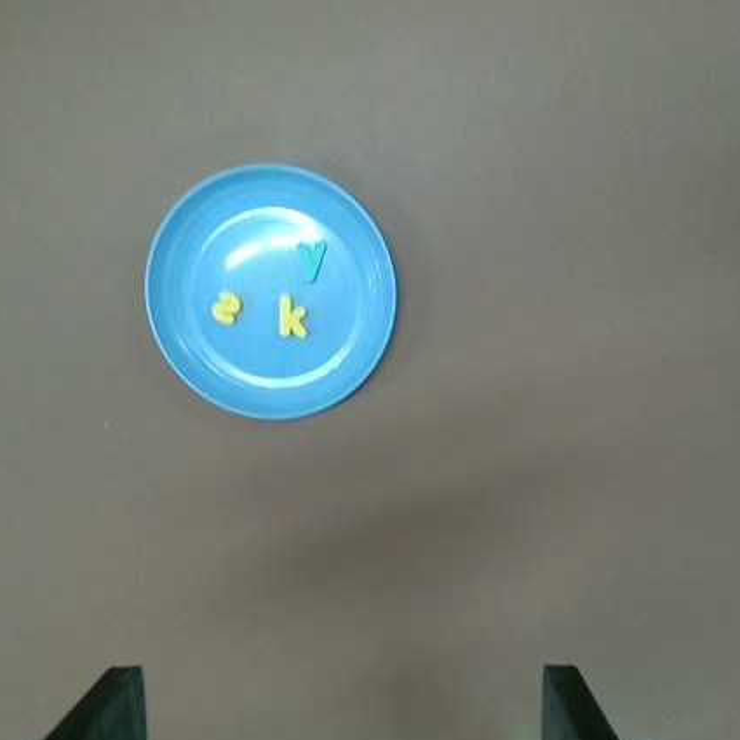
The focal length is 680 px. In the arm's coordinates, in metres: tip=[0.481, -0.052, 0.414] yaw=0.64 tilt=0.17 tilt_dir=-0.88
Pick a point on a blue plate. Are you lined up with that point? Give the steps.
Blue plate: at (269, 265)
Spot straight below the gripper: (370, 375)
Gap right in the image ≈ -0.080 m
Gap up in the image ≈ 0.089 m
Image right, in the arm's axes = (cos(yaw), sin(yaw)) = (cos(0.64), sin(0.64)) = (0.802, 0.597)
Image up, in the arm's axes = (-sin(yaw), cos(yaw)) = (-0.597, 0.802)
Move = gap right × image right + gap up × image up = -0.080 × (0.802, 0.597) + 0.089 × (-0.597, 0.802) = (-0.117, 0.024) m
Target = tip + move = (0.481, -0.052) + (-0.117, 0.024) = (0.364, -0.028) m
Length of the move = √((-0.117)² + 0.024²) = 0.119 m
Lined up (within 0.02 m)? 0.119 ≥ 0.02, so no
